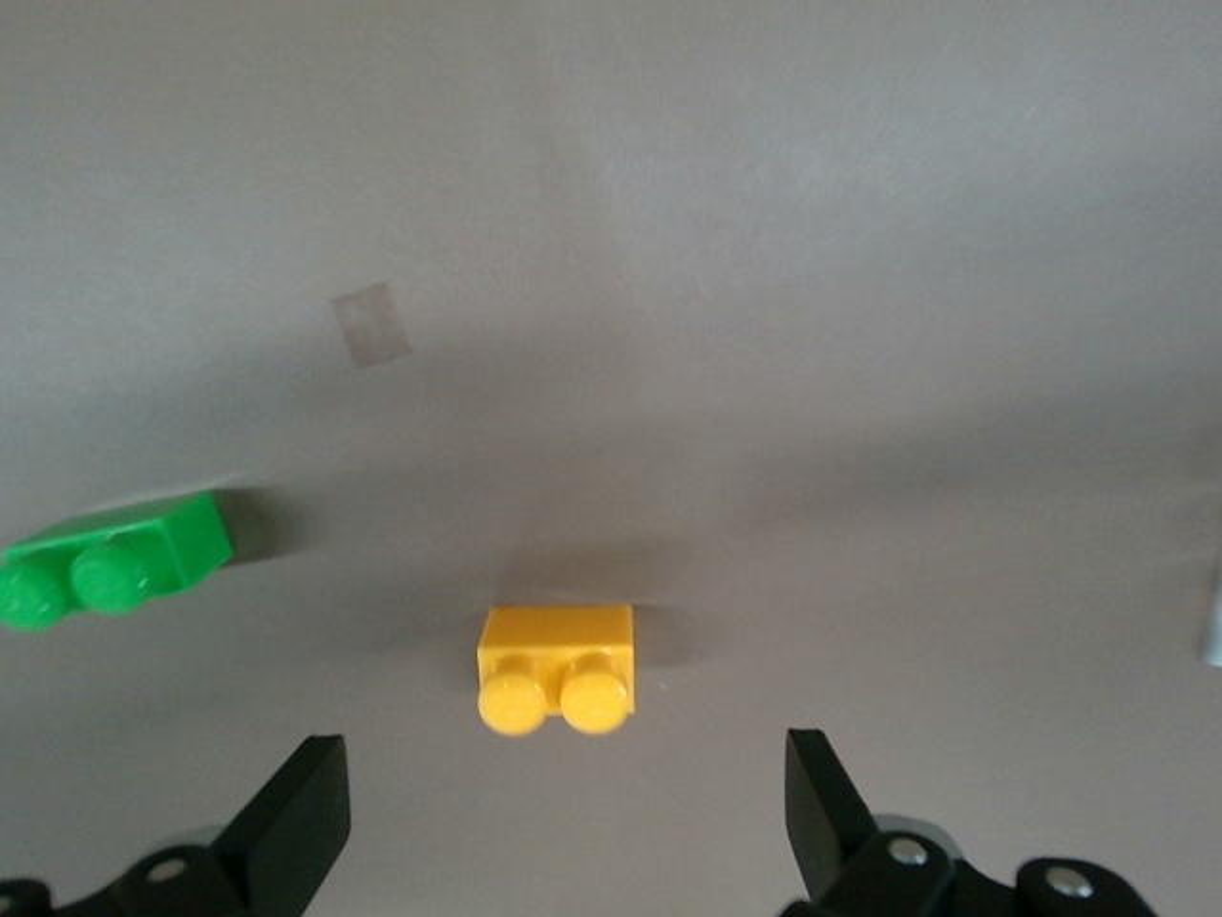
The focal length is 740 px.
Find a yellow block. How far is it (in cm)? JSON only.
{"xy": [548, 660], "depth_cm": 29.7}
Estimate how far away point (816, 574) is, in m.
0.33
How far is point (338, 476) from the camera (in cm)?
31.1
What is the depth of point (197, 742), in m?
0.34
